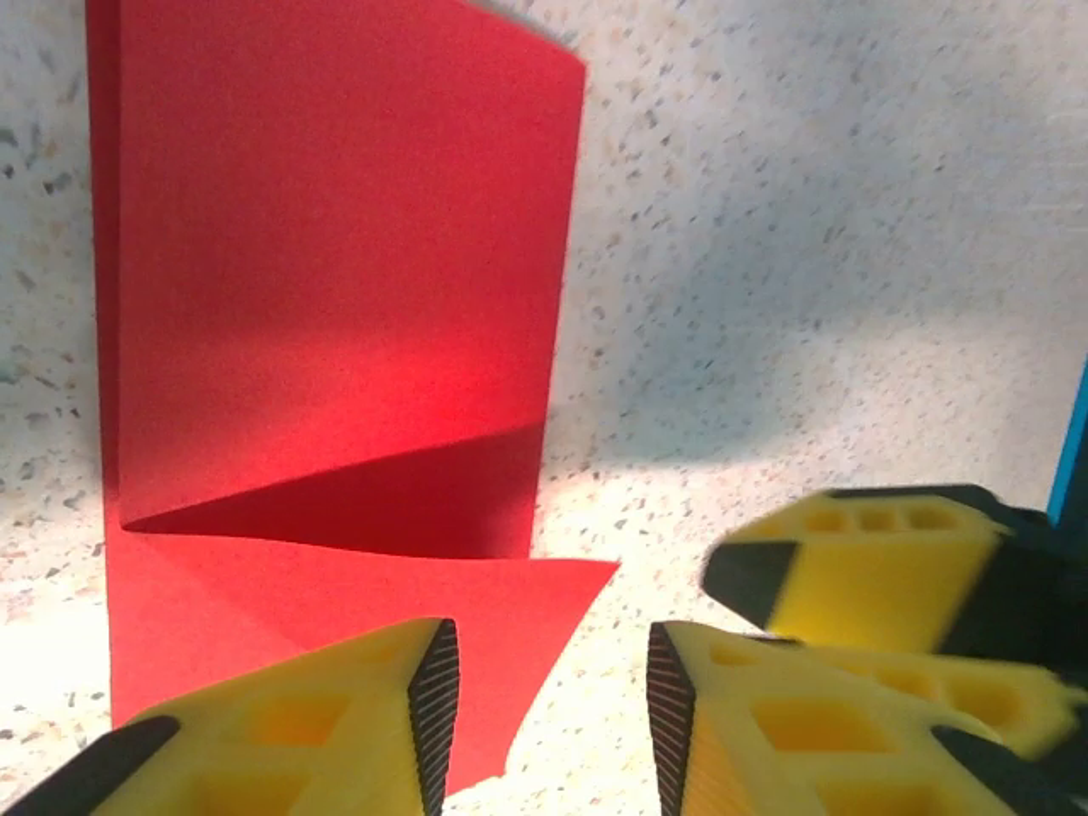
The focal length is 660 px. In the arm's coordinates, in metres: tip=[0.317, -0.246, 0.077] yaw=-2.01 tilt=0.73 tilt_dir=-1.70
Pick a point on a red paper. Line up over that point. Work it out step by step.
Red paper: at (334, 182)
Going straight down, the gripper lands at: (356, 503)
Offset right in the image ≈ 0.000 m
Offset up in the image ≈ 0.066 m
Image right, in the arm's axes = (cos(yaw), sin(yaw)) = (cos(-2.01), sin(-2.01)) = (-0.425, -0.905)
Image up, in the arm's axes = (-sin(yaw), cos(yaw)) = (0.905, -0.425)
Move = offset right × image right + offset up × image up = 0.000 × (-0.425, -0.905) + 0.066 × (0.905, -0.425) = (0.060, -0.028) m
Goal = tip + move = (0.317, -0.246) + (0.060, -0.028) = (0.377, -0.274) m
Distance to move = √(0.060² + (-0.028)²) = 0.066 m
Lined up before the move (within 0.02 m)? 0.066 ≥ 0.02, so no
